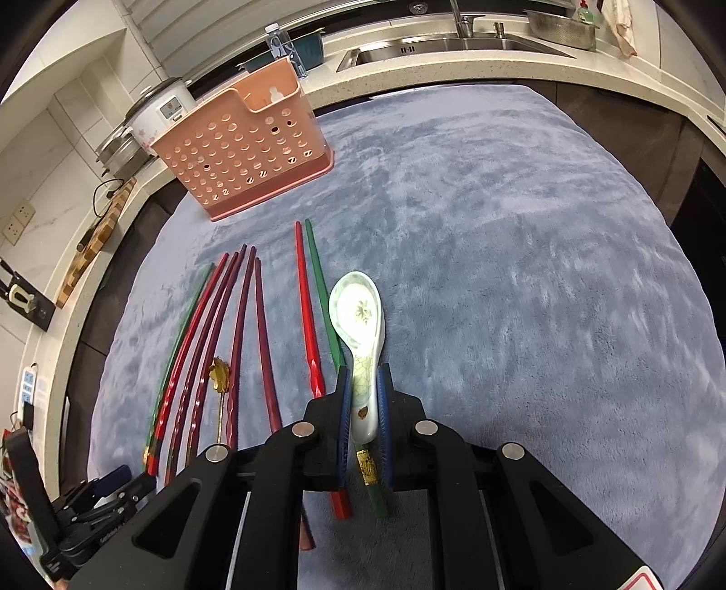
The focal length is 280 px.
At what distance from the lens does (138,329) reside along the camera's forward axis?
266 mm

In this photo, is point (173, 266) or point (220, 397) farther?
point (173, 266)

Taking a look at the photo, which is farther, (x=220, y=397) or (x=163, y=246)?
(x=163, y=246)

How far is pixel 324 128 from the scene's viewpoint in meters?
0.37

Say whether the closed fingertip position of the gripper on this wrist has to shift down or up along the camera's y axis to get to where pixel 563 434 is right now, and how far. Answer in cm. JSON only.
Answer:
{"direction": "down", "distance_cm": 3.0}

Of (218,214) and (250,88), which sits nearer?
(250,88)

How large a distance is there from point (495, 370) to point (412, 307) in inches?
2.49

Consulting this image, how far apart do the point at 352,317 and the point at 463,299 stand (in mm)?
69

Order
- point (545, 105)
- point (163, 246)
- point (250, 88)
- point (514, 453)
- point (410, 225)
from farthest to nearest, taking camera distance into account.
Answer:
point (163, 246) > point (545, 105) > point (250, 88) > point (410, 225) > point (514, 453)

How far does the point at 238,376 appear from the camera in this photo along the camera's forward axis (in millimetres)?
188

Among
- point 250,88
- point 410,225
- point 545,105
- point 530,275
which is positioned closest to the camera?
point 530,275

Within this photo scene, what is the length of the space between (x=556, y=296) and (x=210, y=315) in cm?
27.1

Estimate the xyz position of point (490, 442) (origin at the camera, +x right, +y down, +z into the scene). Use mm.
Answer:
(63, 69, 120)

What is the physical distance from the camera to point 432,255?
18.4cm

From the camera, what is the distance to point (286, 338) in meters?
0.19

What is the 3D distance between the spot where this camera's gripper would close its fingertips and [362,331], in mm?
26

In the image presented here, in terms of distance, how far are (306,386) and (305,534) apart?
0.310ft

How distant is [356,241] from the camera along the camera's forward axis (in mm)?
215

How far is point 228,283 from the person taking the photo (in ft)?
0.79

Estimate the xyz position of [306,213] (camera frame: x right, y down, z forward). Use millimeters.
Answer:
(-57, -89, 258)

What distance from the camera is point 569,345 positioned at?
0.417 feet

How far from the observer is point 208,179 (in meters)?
0.27

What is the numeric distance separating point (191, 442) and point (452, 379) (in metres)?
0.19

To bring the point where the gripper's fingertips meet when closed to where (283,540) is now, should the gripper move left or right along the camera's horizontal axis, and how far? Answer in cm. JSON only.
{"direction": "left", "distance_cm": 1.7}

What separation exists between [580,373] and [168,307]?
1.227ft

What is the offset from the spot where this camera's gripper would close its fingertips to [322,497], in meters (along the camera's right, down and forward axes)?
(-0.025, 0.072, 0.002)

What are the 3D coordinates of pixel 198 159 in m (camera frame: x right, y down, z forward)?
(-0.188, -0.165, 0.246)
